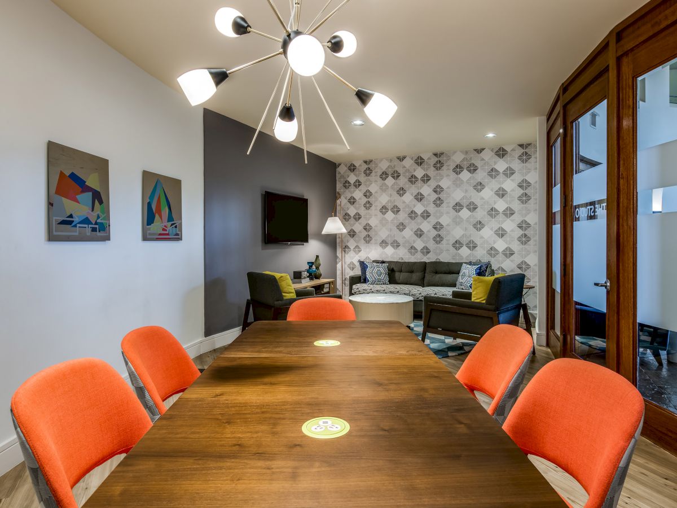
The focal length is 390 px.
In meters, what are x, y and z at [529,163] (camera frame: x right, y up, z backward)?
(2.86, 1.36, -5.90)

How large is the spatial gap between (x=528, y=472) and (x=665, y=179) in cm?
219

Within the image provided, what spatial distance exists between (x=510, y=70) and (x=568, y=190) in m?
1.15

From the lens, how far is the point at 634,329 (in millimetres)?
2404

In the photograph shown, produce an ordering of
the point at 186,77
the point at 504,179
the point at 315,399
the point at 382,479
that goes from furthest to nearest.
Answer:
the point at 504,179
the point at 186,77
the point at 315,399
the point at 382,479

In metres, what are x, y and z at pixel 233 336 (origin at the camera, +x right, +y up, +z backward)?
(-1.23, -0.97, -4.62)

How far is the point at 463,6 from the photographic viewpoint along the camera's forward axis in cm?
241

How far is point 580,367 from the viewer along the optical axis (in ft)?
3.58

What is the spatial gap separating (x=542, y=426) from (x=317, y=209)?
569 centimetres

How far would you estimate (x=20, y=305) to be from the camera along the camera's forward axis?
2176 millimetres

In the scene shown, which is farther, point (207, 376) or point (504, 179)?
point (504, 179)

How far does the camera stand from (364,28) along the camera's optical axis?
8.65 feet

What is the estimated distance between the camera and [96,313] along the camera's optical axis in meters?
2.79

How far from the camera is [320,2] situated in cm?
237

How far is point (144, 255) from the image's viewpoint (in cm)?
332

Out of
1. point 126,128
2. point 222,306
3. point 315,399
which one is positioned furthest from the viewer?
point 222,306

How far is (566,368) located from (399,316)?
10.6 ft

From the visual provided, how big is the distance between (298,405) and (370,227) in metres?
6.10

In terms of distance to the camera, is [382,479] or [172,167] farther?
[172,167]

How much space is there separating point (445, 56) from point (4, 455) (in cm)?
376

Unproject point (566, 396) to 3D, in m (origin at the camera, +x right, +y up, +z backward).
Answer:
(0.62, -0.39, -1.07)

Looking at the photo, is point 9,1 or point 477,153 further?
point 477,153

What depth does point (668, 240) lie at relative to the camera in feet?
7.11
